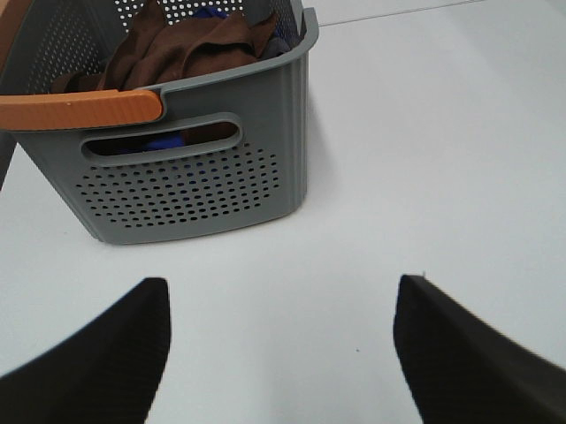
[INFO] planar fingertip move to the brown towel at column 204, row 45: Left by 6.8 cm / up by 5.6 cm
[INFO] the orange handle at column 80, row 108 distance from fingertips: 23.2 cm
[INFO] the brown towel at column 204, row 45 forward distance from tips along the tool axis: 33.8 cm
